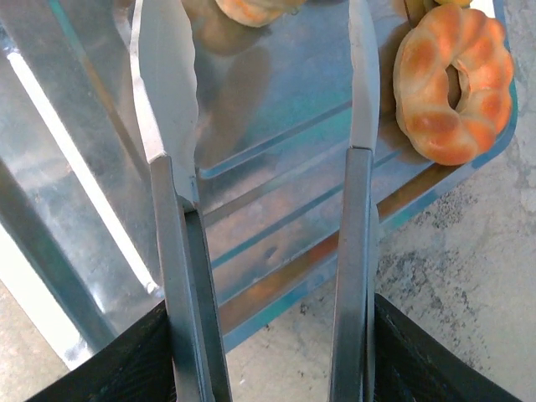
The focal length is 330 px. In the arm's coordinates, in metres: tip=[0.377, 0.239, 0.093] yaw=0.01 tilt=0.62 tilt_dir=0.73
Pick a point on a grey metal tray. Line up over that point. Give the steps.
Grey metal tray: at (274, 91)
Going straight down, the gripper lands at: (273, 310)
Gap right in the image: about 0.044 m
Gap up in the image: about 0.084 m
Image right, in the arm's axes = (cos(yaw), sin(yaw)) = (cos(0.01), sin(0.01)) = (1.000, 0.010)
Image up, in the arm's axes = (-sin(yaw), cos(yaw)) = (-0.010, 1.000)
Move = gap right * image right + gap up * image up = 0.044 * (1.000, 0.010) + 0.084 * (-0.010, 1.000) = (0.043, 0.084) m
Target = tip + move = (0.377, 0.239) + (0.043, 0.084) = (0.420, 0.323) m
Length of the move = sqrt(0.043^2 + 0.084^2) = 0.094 m
Lined up before the move (within 0.02 m)? 0.094 >= 0.02, so no
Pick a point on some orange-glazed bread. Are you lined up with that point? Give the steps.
Orange-glazed bread: at (455, 35)
Going straight down, the gripper lands at: (273, 310)
Gap right in the image: about 0.156 m
Gap up in the image: about 0.123 m
Image right, in the arm's axes = (cos(yaw), sin(yaw)) = (cos(0.01), sin(0.01)) = (1.000, 0.010)
Image up, in the arm's axes = (-sin(yaw), cos(yaw)) = (-0.010, 1.000)
Move = gap right * image right + gap up * image up = 0.156 * (1.000, 0.010) + 0.123 * (-0.010, 1.000) = (0.155, 0.125) m
Target = tip + move = (0.377, 0.239) + (0.155, 0.125) = (0.532, 0.364) m
Length of the move = sqrt(0.155^2 + 0.125^2) = 0.199 m
Lined up (within 0.02 m)? 0.199 >= 0.02, so no
